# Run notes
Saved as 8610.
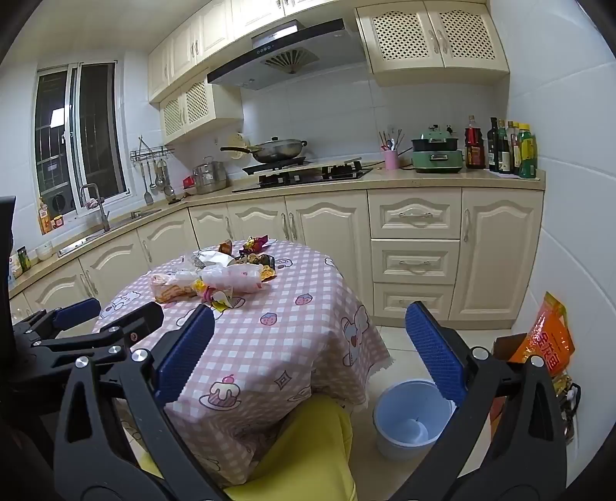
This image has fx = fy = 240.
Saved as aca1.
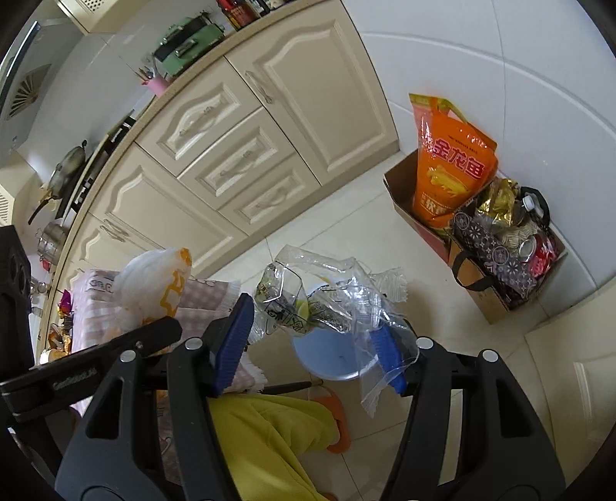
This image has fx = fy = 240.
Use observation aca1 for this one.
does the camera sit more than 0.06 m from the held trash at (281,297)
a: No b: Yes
b: Yes
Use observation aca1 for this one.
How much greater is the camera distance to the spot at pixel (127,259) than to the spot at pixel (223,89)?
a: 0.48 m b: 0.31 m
b: 0.31 m
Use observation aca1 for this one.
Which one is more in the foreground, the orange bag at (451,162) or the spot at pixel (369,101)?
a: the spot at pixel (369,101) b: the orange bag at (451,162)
b: the orange bag at (451,162)
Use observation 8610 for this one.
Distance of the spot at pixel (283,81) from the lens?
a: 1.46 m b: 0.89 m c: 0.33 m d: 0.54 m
a: 1.46 m
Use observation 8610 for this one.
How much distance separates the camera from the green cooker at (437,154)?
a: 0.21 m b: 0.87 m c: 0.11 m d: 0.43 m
b: 0.87 m
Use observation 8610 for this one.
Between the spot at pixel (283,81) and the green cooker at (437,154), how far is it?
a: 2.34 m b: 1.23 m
b: 1.23 m
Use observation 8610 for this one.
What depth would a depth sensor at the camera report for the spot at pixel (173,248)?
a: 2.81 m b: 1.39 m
b: 1.39 m
